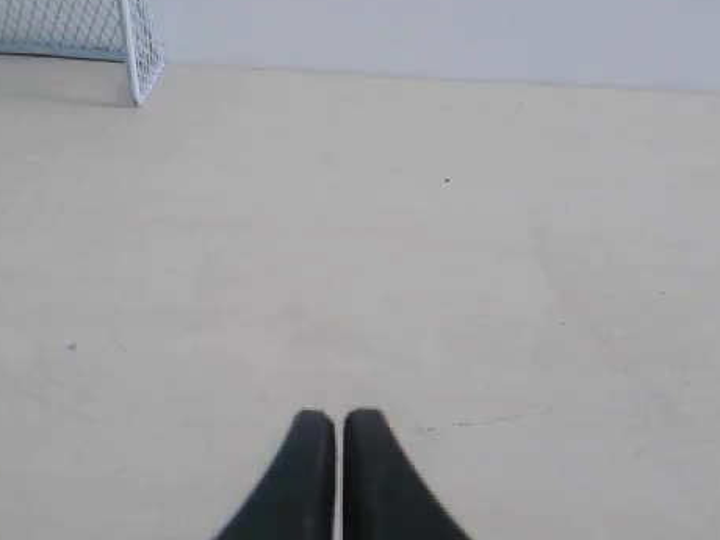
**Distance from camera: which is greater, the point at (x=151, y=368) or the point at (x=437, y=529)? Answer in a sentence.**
The point at (x=151, y=368) is farther.

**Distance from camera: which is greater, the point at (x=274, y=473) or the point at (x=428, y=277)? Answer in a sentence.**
The point at (x=428, y=277) is farther.

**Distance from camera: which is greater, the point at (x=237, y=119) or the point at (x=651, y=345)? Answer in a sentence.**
The point at (x=237, y=119) is farther.

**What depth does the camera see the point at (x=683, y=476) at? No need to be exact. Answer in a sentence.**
I'd say 336 mm.

